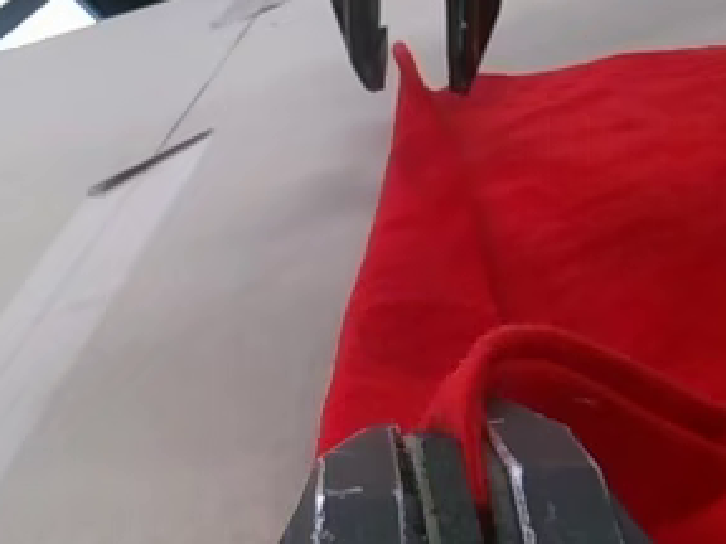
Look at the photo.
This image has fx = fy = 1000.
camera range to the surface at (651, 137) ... 322 mm.
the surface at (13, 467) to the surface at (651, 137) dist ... 223 mm.
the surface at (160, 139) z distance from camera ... 495 mm.
